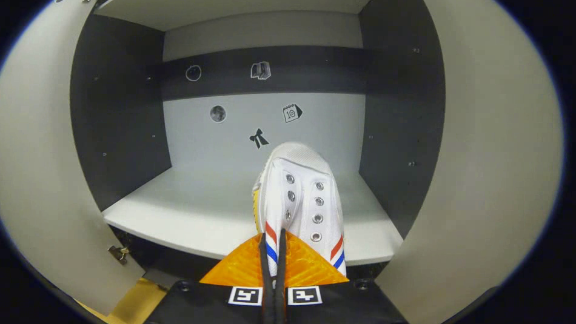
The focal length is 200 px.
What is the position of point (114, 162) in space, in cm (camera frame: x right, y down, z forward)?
(-34.9, 0.7, 27.3)

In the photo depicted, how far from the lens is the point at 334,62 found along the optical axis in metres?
0.37

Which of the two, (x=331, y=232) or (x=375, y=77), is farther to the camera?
(x=375, y=77)

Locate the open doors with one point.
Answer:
[36,159]

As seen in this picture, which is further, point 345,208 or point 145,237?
point 345,208

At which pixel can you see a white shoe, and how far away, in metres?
(302, 195), 0.166 metres

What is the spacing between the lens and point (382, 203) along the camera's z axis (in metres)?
0.31

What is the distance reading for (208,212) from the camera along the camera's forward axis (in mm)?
294

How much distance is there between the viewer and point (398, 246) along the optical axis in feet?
0.69

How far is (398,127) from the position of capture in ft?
0.86

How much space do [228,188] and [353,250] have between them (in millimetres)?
277

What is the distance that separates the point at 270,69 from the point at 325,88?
13.2 cm

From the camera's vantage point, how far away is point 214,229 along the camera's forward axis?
251 mm

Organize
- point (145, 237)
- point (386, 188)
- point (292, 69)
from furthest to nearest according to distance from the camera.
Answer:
point (292, 69) > point (386, 188) > point (145, 237)

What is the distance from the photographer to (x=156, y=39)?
31.3 centimetres

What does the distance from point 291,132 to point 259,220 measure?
31.7cm

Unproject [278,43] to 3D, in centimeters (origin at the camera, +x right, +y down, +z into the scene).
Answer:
(-1.6, -29.8, 35.6)

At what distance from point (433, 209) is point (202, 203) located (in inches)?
13.67

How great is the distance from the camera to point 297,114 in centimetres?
41.7
